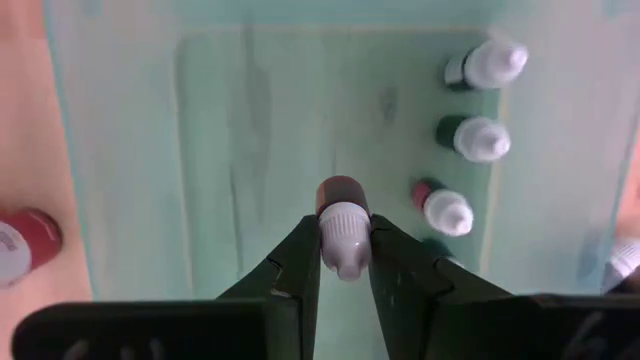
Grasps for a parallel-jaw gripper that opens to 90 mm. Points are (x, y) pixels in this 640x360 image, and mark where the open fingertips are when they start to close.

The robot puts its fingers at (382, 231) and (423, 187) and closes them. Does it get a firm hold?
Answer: No

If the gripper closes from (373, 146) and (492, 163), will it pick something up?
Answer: No

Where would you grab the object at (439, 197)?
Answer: [[393, 198], [468, 198]]

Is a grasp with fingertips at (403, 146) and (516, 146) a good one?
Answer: Yes

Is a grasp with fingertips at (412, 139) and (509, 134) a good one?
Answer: Yes

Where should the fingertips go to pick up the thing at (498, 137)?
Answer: [[407, 133], [514, 138]]

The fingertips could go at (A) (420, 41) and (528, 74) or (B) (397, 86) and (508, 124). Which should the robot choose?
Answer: A

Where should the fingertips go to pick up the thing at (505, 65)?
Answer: [[424, 50], [515, 90]]

